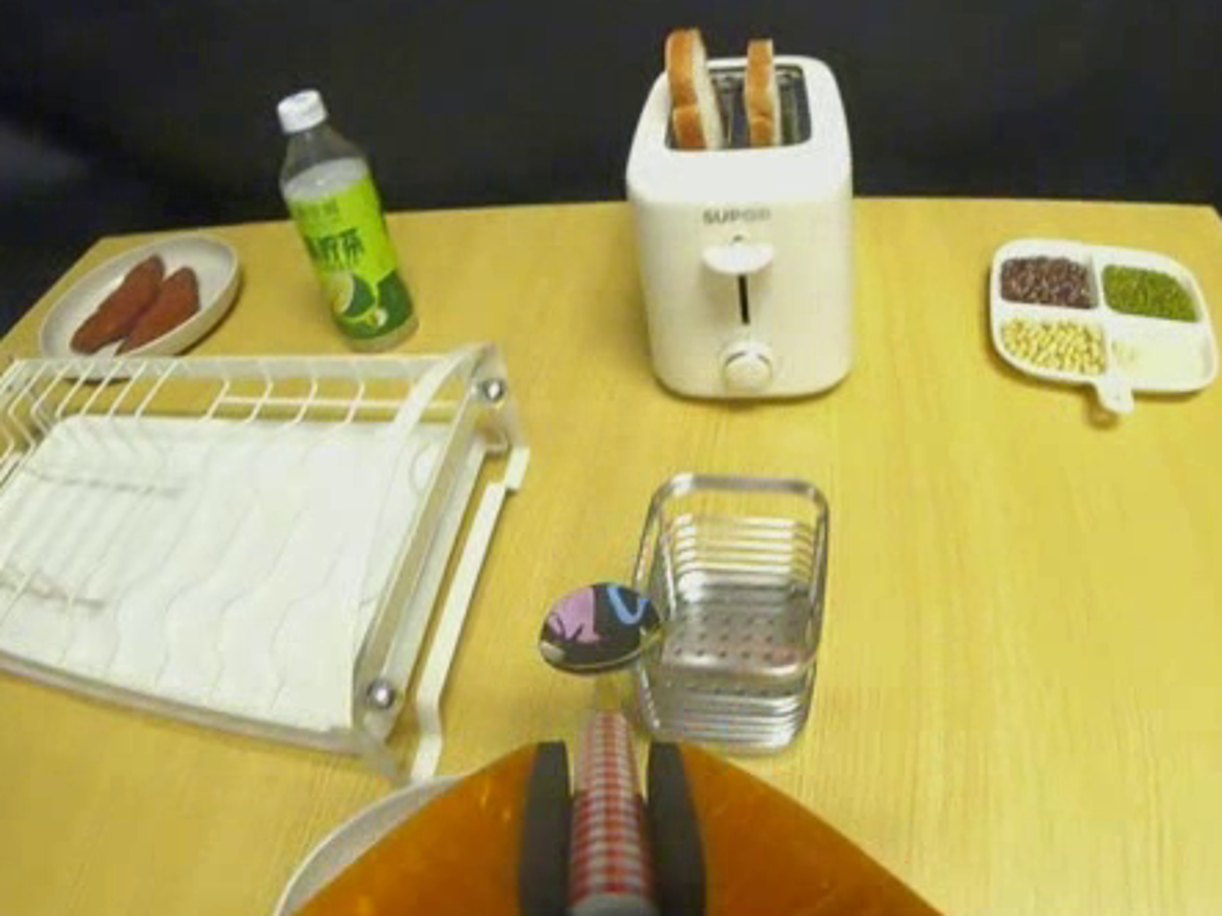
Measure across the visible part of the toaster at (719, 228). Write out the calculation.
Physical size ≈ 11.4 cm
Edge pixels: (637, 232), (852, 224)
Size in pixels = √((852 - 637)² + (232 - 224)²) = 215 px
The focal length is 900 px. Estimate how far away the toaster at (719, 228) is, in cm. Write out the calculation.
Depth = focal length · physical size / size in pixels = 900 · 11.4 / 215 = 47.7 cm
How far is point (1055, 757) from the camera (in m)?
0.323
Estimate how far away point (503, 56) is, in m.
0.737
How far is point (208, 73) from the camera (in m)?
0.755
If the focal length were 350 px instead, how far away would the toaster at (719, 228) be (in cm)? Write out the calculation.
Depth = focal length · physical size / size in pixels = 350 · 11.4 / 215 = 18.6 cm
